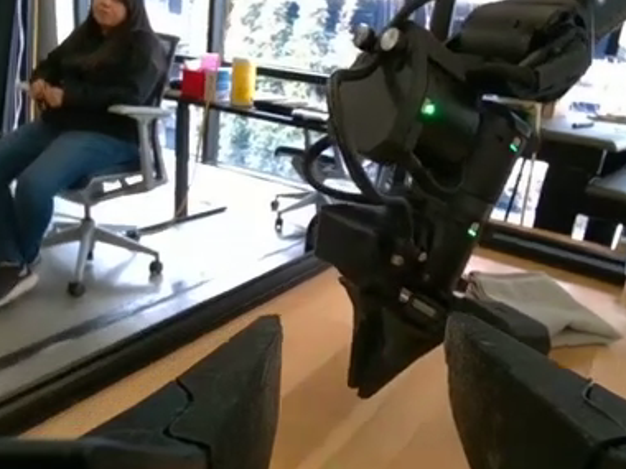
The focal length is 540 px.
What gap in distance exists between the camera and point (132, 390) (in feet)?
1.219

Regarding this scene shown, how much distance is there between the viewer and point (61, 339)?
183.4 cm

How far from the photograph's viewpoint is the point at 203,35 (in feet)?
11.863

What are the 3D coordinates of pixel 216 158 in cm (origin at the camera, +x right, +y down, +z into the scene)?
(-66.5, -52.1, 370.1)

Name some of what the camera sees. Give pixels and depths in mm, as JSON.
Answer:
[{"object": "person", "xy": [71, 129], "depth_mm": 1986}]

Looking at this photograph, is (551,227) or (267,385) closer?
(267,385)

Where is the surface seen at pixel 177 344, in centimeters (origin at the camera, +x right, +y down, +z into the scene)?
(-11.0, 9.0, 42.9)

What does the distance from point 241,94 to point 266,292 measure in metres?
1.897

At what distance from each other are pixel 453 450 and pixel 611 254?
530 millimetres

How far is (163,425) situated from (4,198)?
2173 millimetres

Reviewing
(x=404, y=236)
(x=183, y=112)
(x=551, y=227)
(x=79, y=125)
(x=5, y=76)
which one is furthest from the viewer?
(x=5, y=76)

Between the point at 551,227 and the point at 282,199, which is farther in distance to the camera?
the point at 282,199

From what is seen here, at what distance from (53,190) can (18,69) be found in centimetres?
218.6

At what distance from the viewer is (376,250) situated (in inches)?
12.23

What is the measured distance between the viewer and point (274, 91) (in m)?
3.548

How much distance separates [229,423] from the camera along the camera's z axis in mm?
66

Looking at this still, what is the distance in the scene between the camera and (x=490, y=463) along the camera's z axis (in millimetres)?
80

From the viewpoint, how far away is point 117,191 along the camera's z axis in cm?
212.9
